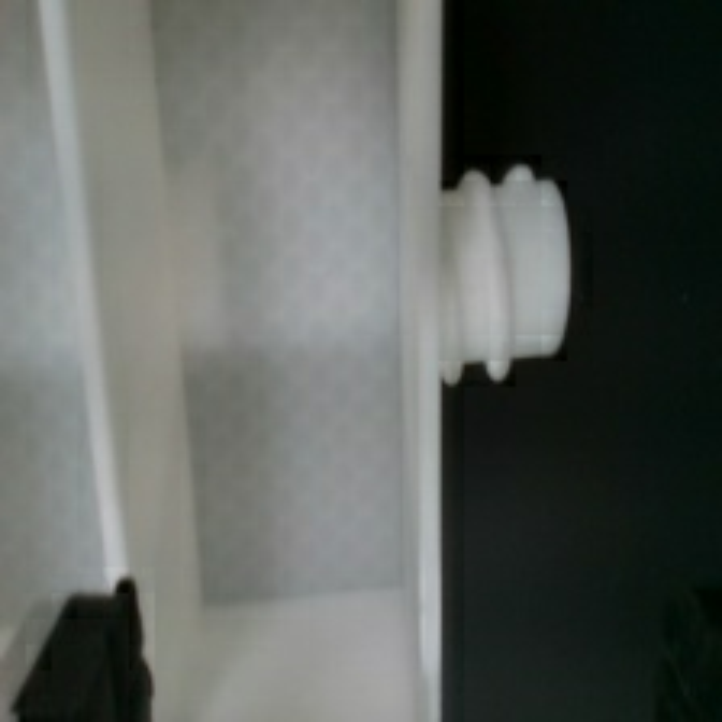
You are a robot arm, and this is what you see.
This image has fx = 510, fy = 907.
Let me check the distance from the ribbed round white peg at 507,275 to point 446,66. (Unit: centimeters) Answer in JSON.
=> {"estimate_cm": 4.4}
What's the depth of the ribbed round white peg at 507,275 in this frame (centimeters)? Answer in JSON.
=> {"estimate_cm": 9.7}
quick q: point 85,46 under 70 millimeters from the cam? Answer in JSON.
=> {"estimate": false}
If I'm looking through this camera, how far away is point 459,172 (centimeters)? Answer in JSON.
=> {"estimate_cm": 13.1}
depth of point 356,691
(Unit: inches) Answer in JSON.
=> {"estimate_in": 5.0}
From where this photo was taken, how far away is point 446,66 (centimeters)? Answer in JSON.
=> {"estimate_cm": 12.6}
